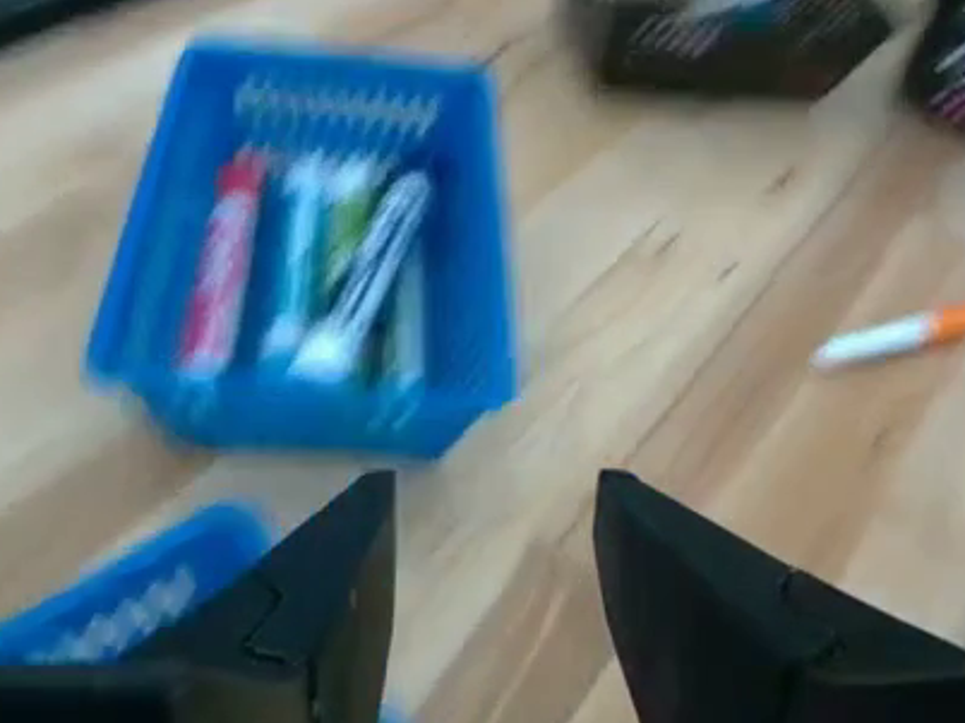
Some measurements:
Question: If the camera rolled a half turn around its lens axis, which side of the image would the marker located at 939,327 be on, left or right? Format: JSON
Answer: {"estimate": "left"}

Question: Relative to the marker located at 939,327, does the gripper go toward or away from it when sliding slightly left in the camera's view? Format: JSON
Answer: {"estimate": "away from"}

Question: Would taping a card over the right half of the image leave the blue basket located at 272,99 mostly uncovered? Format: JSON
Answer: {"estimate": "yes"}

